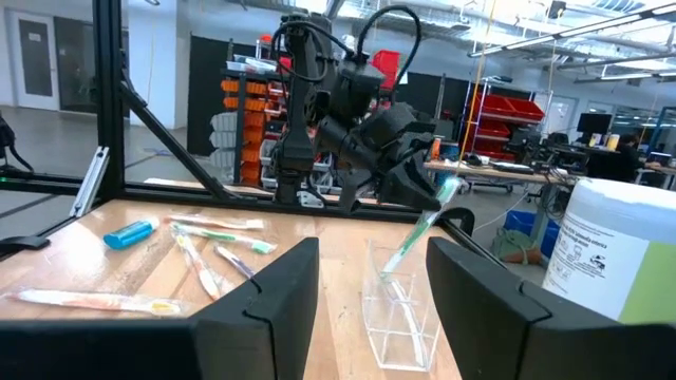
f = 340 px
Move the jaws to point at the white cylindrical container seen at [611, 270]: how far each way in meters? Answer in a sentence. Move 0.21 meters to the right and 0.10 meters down to align with the white cylindrical container seen at [611, 270].
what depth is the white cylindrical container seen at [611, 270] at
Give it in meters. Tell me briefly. Approximately 0.27 meters.
